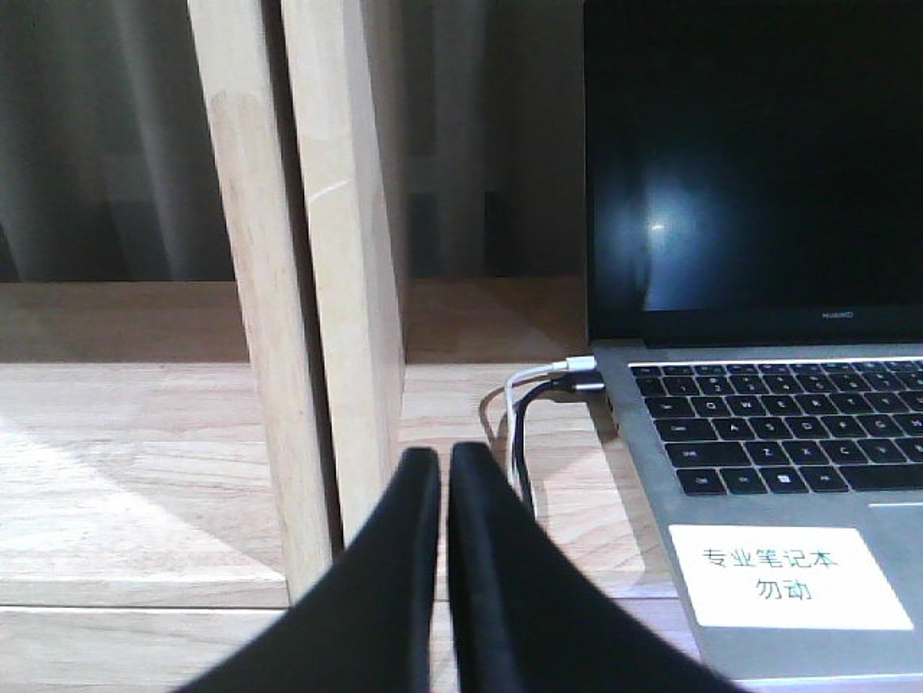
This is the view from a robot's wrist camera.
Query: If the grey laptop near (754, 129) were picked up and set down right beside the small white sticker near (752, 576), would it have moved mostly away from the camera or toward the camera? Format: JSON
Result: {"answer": "toward the camera"}
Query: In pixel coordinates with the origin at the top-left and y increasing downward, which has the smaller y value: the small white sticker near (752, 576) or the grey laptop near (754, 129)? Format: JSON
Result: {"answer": "the grey laptop"}
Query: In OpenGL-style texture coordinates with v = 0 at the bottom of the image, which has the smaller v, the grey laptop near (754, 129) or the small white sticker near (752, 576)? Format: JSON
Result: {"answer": "the small white sticker"}
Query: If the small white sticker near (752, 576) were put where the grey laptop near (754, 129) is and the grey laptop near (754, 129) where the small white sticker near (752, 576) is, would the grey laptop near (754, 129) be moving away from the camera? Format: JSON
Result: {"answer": "no"}
